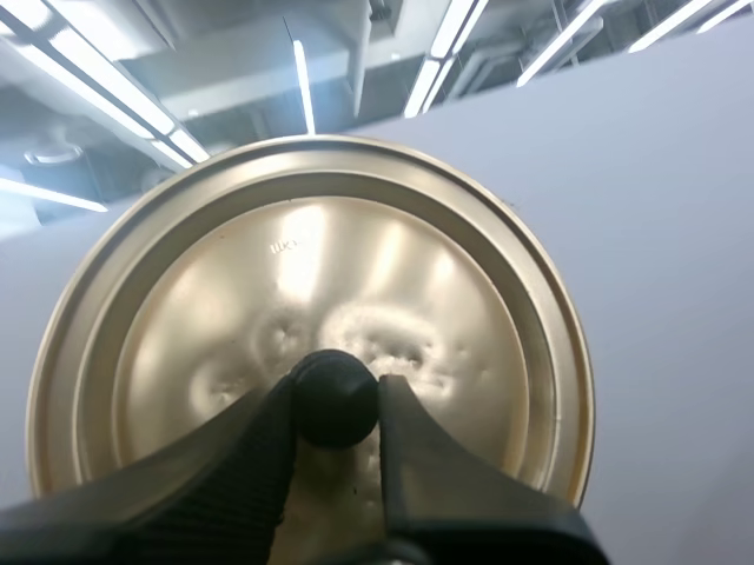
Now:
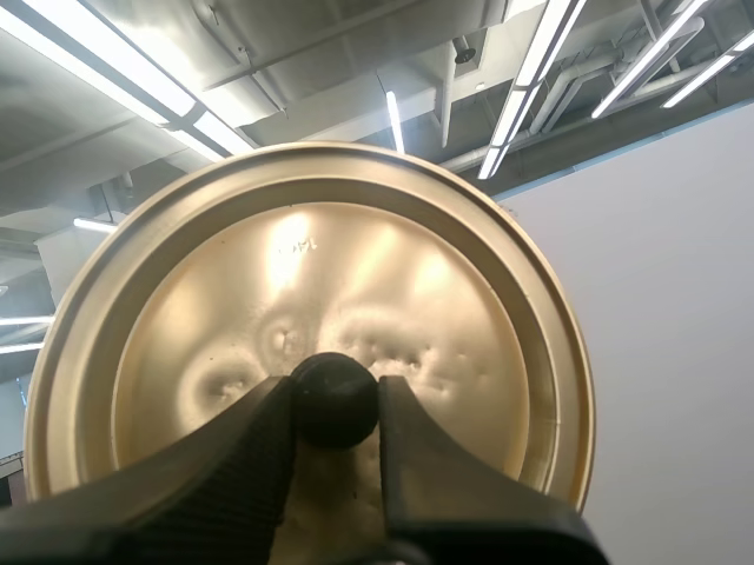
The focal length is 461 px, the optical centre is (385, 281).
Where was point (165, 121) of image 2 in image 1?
[10, 33]
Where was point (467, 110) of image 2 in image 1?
[380, 80]
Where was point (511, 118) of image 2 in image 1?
[425, 90]
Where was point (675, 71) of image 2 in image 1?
[575, 66]
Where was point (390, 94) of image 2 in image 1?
[298, 48]
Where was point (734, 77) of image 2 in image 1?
hidden
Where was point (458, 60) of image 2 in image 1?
[374, 18]
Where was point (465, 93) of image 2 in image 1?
[380, 60]
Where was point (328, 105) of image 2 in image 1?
[228, 51]
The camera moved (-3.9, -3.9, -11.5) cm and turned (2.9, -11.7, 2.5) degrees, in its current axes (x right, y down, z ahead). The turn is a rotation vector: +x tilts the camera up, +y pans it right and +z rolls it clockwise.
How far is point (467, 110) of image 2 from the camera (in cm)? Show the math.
Same point in image 1: (380, 80)
Lens distortion: small
With the camera's turn undone = (380, 80) rotated by (-2.9, 11.7, -2.5) degrees = (466, 103)
Disparity in y = 103 - 110 = -7 px, too small to triangulate
Estimated depth ~ 485.0 cm
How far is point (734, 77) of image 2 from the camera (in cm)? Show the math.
Same point in image 1: hidden, so can't triangulate
Estimated depth ~ 487.5 cm
